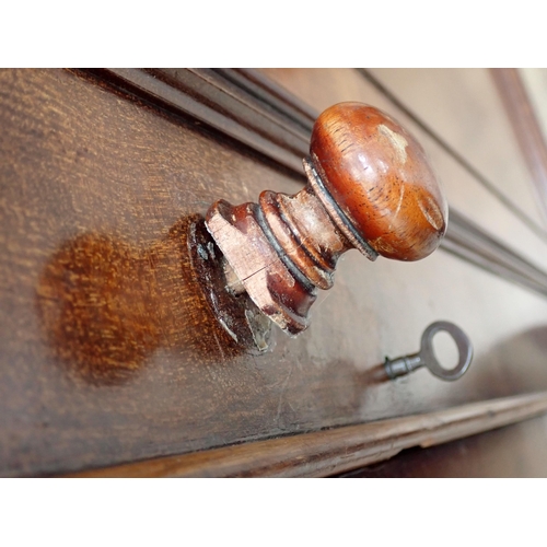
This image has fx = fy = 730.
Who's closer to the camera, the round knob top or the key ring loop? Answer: round knob top
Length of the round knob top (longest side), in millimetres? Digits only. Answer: 43
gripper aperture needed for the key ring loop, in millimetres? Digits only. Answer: 21
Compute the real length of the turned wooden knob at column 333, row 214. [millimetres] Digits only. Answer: 60
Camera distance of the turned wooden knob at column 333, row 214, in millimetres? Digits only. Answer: 183
